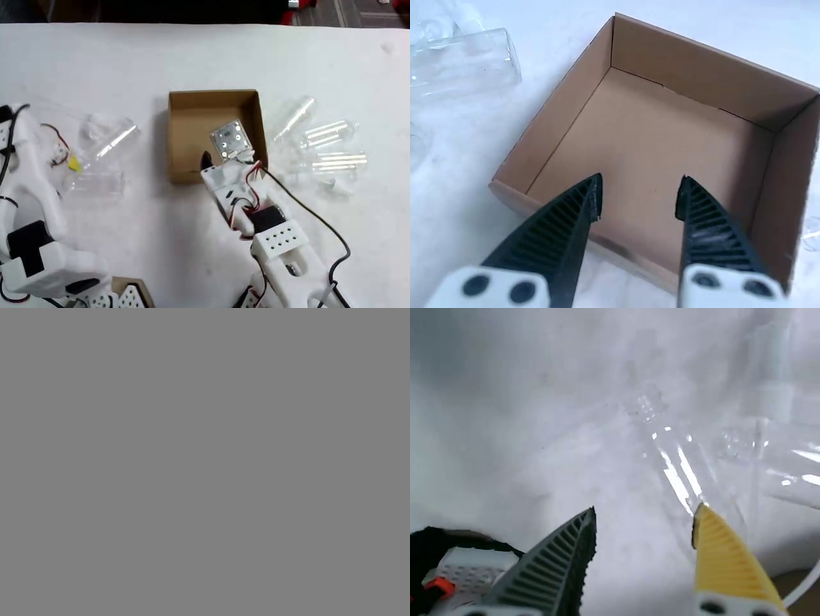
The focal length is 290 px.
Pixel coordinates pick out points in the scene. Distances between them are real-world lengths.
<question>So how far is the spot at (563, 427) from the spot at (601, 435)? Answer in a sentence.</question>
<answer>The actual distance between the spot at (563, 427) and the spot at (601, 435) is close to 2.5 cm.</answer>
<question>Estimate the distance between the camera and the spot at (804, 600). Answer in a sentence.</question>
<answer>From where the picture was taken, the spot at (804, 600) is about 20.5 cm away.</answer>
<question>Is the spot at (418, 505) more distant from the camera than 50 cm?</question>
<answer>No.</answer>
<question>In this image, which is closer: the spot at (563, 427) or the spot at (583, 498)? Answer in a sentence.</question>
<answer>In this photo, of the spot at (563, 427) and the spot at (583, 498), the one closer to the camera is the spot at (563, 427).</answer>
